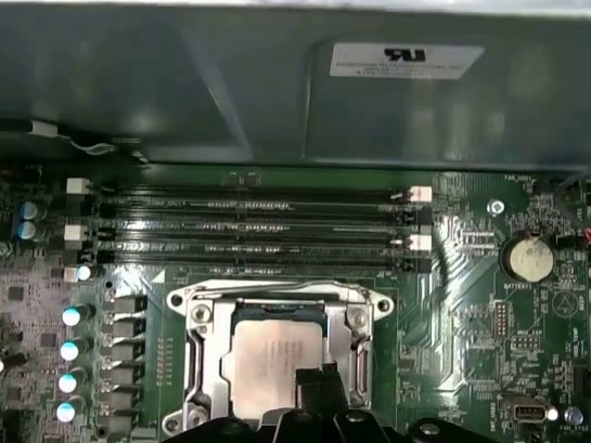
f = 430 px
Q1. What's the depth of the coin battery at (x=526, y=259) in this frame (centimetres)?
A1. 19.3 cm

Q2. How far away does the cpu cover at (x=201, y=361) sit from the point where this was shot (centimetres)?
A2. 19.0 cm

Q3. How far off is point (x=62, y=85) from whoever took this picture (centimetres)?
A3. 11.3 cm

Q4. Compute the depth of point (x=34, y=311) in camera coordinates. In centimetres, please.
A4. 19.5 cm

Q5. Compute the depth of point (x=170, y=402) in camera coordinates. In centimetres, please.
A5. 19.3 cm

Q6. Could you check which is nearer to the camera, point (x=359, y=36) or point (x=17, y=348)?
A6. point (x=359, y=36)

